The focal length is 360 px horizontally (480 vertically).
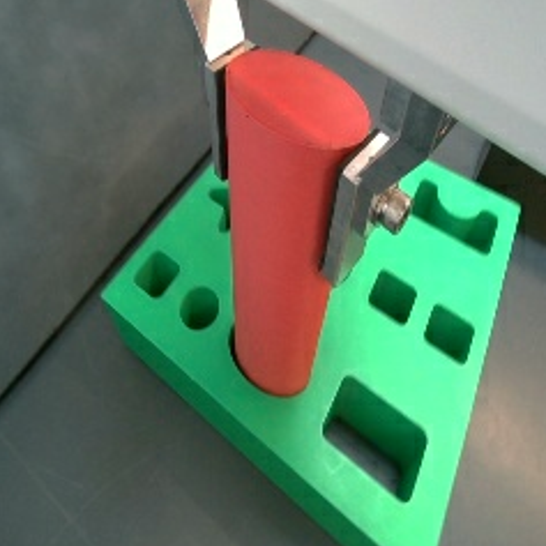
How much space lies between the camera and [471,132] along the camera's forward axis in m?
0.411

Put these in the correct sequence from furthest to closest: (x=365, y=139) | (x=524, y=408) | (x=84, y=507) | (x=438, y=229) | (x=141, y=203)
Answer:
1. (x=141, y=203)
2. (x=438, y=229)
3. (x=524, y=408)
4. (x=84, y=507)
5. (x=365, y=139)

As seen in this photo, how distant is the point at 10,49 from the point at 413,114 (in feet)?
1.010

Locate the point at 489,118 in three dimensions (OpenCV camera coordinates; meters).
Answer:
(0.039, -0.021, 0.065)

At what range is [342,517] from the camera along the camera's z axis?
0.609ft

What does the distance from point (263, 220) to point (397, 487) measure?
0.176m

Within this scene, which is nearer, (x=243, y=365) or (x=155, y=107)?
(x=243, y=365)

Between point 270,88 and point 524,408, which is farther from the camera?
point 524,408

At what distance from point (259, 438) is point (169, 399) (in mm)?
91

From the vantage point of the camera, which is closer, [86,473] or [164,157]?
[86,473]

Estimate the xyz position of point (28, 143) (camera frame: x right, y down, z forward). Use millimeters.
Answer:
(-190, -75, 272)

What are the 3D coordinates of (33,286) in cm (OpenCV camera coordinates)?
(-18.4, 0.8, 26.8)

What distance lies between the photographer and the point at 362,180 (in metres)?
0.109

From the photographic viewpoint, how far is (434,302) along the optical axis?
24.3 cm

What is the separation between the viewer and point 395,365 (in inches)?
8.72

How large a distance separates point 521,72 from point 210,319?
0.231 meters

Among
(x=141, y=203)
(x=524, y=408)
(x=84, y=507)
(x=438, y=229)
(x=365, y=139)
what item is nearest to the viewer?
(x=365, y=139)

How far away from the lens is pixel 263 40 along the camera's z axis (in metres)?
0.457

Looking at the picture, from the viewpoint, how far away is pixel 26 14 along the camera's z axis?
276 mm

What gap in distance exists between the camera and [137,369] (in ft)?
0.887

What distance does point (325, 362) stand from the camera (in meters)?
0.222

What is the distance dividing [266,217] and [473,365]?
0.164m

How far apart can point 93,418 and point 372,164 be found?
237 millimetres
